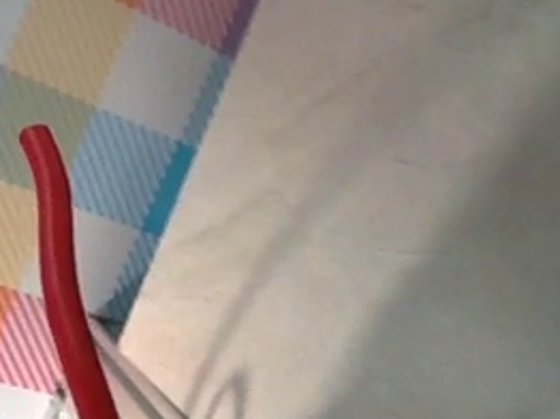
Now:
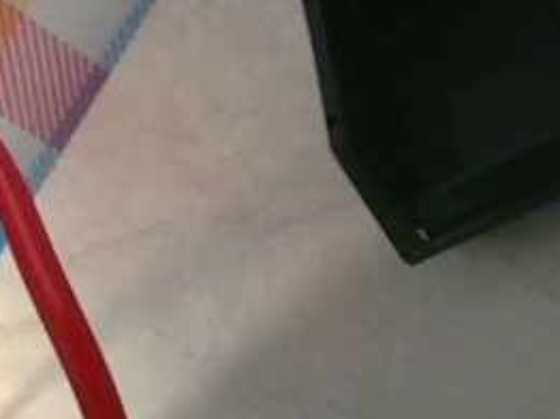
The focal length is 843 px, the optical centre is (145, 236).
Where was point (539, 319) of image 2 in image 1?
out of view
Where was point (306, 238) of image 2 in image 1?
out of view
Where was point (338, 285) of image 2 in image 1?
out of view
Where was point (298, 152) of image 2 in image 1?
out of view
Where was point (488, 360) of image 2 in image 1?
out of view
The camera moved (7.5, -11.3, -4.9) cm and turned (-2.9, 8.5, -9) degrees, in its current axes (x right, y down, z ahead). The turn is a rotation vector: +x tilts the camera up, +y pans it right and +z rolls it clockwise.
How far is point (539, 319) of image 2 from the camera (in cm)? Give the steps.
Same point in image 1: out of view, so can't triangulate
Depth by eye ≈ 36.9 cm
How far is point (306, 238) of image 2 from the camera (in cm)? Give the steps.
Same point in image 1: out of view, so can't triangulate
Depth by eye ≈ 48.9 cm
